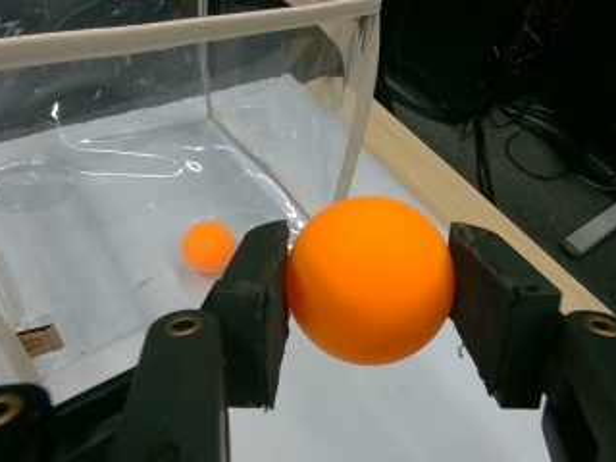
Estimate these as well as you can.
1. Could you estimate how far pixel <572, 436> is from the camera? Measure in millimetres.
Roughly 61 mm.
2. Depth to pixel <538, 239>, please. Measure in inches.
Roughly 50.0 in.
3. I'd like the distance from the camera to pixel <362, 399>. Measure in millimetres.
Roughly 297 mm.
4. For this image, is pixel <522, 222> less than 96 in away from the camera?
Yes.
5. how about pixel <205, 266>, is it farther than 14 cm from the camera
Yes.
